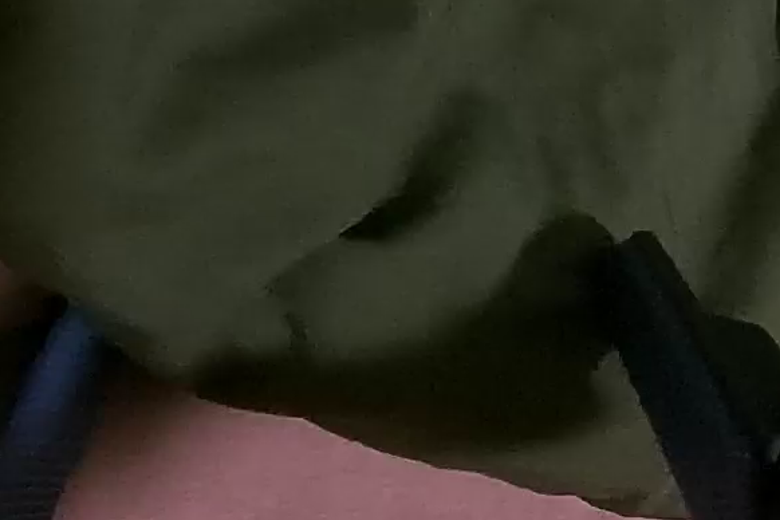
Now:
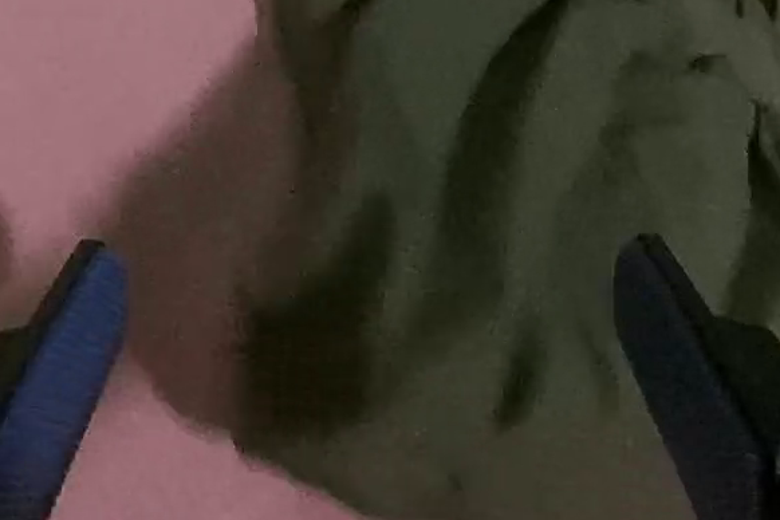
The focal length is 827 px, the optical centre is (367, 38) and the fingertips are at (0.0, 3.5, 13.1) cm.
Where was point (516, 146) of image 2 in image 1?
out of view
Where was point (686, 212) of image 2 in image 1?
[701, 30]
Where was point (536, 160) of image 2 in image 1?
out of view
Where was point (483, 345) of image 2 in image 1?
[375, 93]
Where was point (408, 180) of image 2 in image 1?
out of view
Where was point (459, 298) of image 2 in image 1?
[338, 13]
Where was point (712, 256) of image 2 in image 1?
[729, 100]
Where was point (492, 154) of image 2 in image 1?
out of view
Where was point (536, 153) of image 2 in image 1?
out of view
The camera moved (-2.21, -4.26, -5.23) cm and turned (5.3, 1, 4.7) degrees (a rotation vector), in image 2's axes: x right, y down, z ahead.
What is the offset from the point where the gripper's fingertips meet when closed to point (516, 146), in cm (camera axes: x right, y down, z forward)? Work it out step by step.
Same point in image 1: out of view, so can't triangulate
Depth ≈ 20.3 cm
Right of the camera = (x − centre x) × depth ÷ focal length = (516 − 367) × 20.3 ÷ 827 = 3.7 cm
Down from the camera = (y − centre y) × depth ÷ focal length = (146 − 38) × 20.3 ÷ 827 = 2.7 cm
From the fingertips = (right, down, depth) − fingertips = (3.7, 2.7, 20.3) − (0.0, 3.5, 13.1) = (3.7, -0.8, 7.2) cm
Between the fingers? no
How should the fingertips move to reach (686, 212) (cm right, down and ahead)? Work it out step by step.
Same point in image 1: (701, 30)
Lens distortion: too large to triangulate
Depth ≈ 22.8 cm
Right of the camera ≈ 9.4 cm
Down from the camera ≈ 5.1 cm
From the fingertips = (right, down, depth) − fingertips = (9.4, 5.1, 22.8) − (0.0, 3.5, 13.1) = (9.4, 1.6, 9.7) cm
Between the fingers? no
